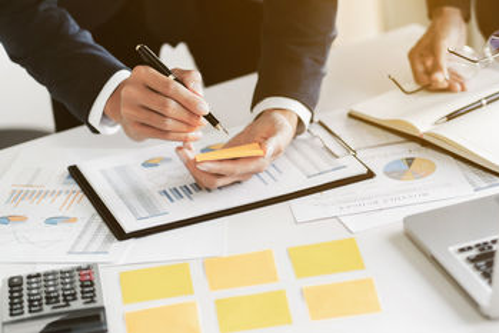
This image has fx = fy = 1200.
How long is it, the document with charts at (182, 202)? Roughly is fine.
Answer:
0.3 m
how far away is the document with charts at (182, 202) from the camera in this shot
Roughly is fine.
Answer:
1.2 m
